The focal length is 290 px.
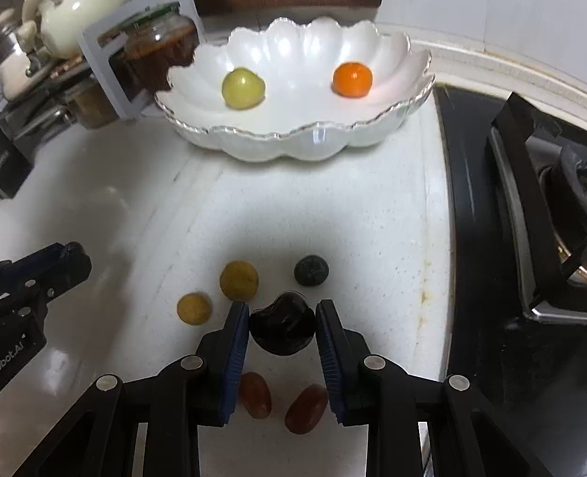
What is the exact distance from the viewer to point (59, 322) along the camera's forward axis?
19.5 centimetres

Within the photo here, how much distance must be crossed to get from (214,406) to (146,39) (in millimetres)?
374

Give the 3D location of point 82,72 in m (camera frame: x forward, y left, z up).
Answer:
(0.279, 0.301, 0.238)

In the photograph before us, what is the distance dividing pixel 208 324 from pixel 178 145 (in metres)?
0.215

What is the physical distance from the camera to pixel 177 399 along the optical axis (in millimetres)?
61

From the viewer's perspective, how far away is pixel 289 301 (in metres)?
0.118

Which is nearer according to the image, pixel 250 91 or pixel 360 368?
pixel 360 368

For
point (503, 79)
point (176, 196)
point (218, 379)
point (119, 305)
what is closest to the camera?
point (218, 379)

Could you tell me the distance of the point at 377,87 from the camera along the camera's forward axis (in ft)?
0.937

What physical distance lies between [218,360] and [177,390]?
0.058ft

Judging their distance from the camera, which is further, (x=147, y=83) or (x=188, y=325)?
(x=147, y=83)

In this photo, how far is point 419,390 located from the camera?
0.068 meters

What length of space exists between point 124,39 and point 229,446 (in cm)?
46.9

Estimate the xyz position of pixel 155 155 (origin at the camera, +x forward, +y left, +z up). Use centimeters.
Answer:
(29.7, 16.0, 9.6)

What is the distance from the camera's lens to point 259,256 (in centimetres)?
20.8

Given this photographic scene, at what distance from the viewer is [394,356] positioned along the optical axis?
15.7 cm

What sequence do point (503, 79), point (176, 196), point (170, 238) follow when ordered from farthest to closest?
point (503, 79) → point (176, 196) → point (170, 238)

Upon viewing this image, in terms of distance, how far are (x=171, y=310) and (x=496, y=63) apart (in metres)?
0.485

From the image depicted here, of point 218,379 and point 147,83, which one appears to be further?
point 147,83

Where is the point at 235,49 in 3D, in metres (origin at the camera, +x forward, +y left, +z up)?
(0.318, 0.074, 0.250)

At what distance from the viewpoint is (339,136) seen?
0.611 ft

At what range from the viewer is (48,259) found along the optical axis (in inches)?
5.01

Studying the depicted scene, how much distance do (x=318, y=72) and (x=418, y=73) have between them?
5.62 inches
